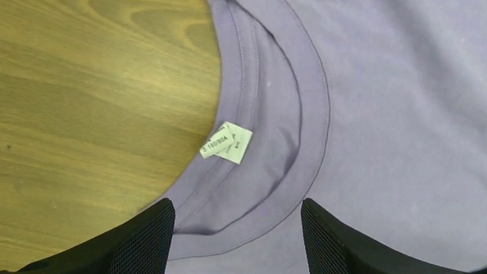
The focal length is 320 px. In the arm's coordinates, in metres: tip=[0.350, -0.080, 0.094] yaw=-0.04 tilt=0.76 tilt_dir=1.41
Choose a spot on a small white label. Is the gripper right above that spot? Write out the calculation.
Small white label: at (222, 139)
Spot straight below the gripper: (228, 173)
Gap right in the image ≈ -0.004 m
Gap up in the image ≈ 0.025 m
Image right, in the arm's axes = (cos(yaw), sin(yaw)) = (cos(-0.04), sin(-0.04)) = (0.999, -0.040)
Image up, in the arm's axes = (-sin(yaw), cos(yaw)) = (0.040, 0.999)
Move = gap right × image right + gap up × image up = -0.004 × (0.999, -0.040) + 0.025 × (0.040, 0.999) = (-0.003, 0.025) m
New position = tip + move = (0.350, -0.080) + (-0.003, 0.025) = (0.347, -0.055) m
Length of the move = √((-0.003)² + 0.025²) = 0.025 m
Lined up (within 0.02 m)? 0.025 ≥ 0.02, so no
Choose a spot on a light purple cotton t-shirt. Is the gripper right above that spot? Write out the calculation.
Light purple cotton t-shirt: at (366, 72)
Spot straight below the gripper: (228, 173)
Gap right in the image ≈ 0.101 m
Gap up in the image ≈ 0.072 m
Image right, in the arm's axes = (cos(yaw), sin(yaw)) = (cos(-0.04), sin(-0.04)) = (0.999, -0.040)
Image up, in the arm's axes = (-sin(yaw), cos(yaw)) = (0.040, 0.999)
Move = gap right × image right + gap up × image up = 0.101 × (0.999, -0.040) + 0.072 × (0.040, 0.999) = (0.104, 0.068) m
New position = tip + move = (0.350, -0.080) + (0.104, 0.068) = (0.454, -0.012) m
Length of the move = √(0.104² + 0.068²) = 0.124 m
Lined up (within 0.02 m)? 0.124 ≥ 0.02, so no
